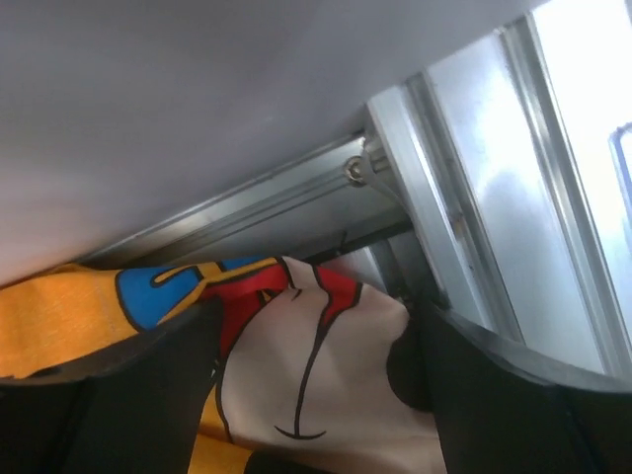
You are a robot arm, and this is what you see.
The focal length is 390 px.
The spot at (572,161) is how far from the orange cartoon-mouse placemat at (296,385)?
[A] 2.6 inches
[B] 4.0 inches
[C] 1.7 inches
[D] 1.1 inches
B
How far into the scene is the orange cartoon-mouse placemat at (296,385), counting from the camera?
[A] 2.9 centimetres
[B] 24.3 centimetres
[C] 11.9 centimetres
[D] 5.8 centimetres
C
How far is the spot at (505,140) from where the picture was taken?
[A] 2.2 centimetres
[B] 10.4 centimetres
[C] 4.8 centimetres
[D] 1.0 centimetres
B
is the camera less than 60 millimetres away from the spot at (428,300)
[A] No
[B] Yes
A
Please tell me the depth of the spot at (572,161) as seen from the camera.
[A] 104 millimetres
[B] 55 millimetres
A
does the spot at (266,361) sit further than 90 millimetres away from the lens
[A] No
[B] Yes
B
